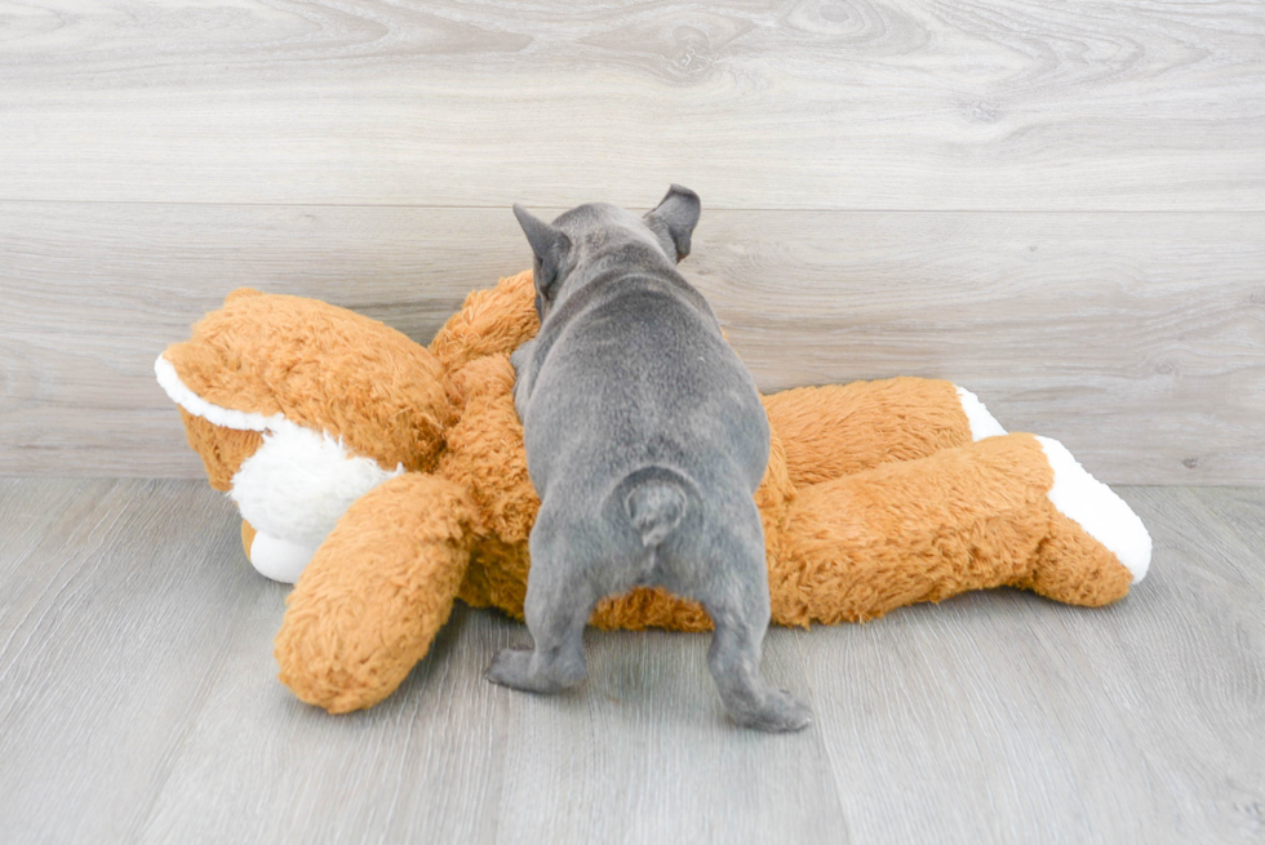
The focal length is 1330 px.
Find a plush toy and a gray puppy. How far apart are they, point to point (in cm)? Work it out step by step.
Plush toy: at (465, 505), depth ≈ 87.4 cm
Gray puppy: at (639, 452), depth ≈ 76.0 cm
Gap in the image plane ≈ 12.0 cm
Depth gap = 87.4 - 76.0 = 11.4 cm
Straight-line distance = √(gap in the image plane² + depth gap²) = √(12.0² + 11.4²) = 16.6 cm
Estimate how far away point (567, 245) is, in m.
0.896
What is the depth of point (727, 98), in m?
0.985
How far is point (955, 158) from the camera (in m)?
1.006
